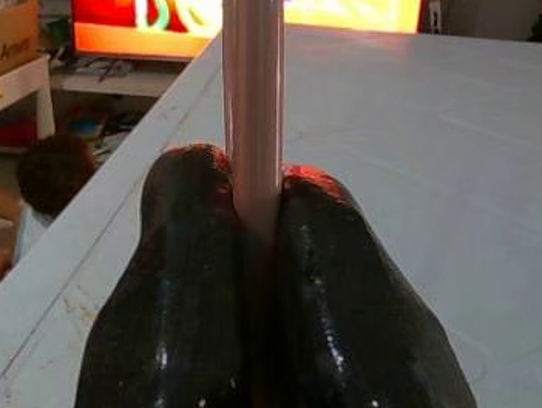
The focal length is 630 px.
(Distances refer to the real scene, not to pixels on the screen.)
range the point at (209, 99) to the point at (499, 193) - 255 millimetres
range the point at (246, 152) to the point at (287, 183) - 8 millimetres
range the point at (264, 299) to the point at (338, 297) - 17 millimetres
the point at (287, 183) distance from viewpoint - 83 millimetres
distance camera to the point at (209, 99) - 538 millimetres
